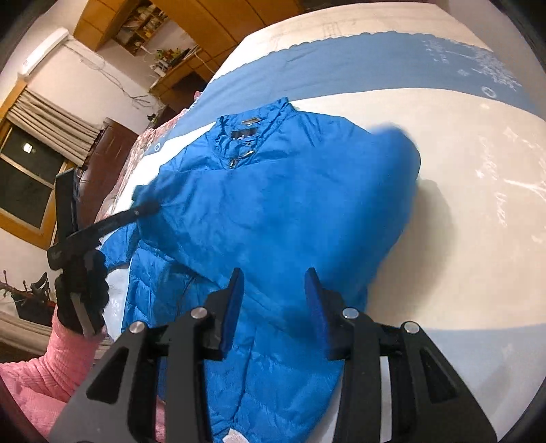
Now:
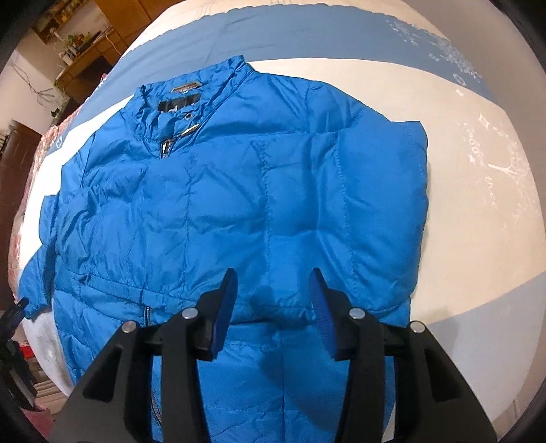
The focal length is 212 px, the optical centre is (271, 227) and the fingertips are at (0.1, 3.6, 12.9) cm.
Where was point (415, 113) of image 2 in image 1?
[423, 133]
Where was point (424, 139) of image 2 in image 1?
[412, 158]
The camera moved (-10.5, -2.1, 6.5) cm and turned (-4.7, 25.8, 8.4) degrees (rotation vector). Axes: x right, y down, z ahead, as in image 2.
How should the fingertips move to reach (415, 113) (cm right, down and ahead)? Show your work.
Match in image 1: (423, 133)
Lens distortion: too large to triangulate
Estimated depth ≈ 18.7 cm
Right of the camera ≈ 17.7 cm
Down from the camera ≈ -14.0 cm
Offset = (right, down, depth) - fingertips = (17.7, -14.0, 18.7) - (0.1, 3.6, 12.9) = (17.6, -17.6, 5.8) cm
Would the fingertips close on that exact spot? no
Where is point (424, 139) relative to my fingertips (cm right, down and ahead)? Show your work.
Match in image 1: (412, 158)
Lens distortion: too large to triangulate
Estimated depth ≈ 14.5 cm
Right of the camera ≈ 14.0 cm
Down from the camera ≈ -8.1 cm
Offset = (right, down, depth) - fingertips = (14.0, -8.1, 14.5) - (0.1, 3.6, 12.9) = (13.9, -11.7, 1.6) cm
Would the fingertips close on that exact spot? no
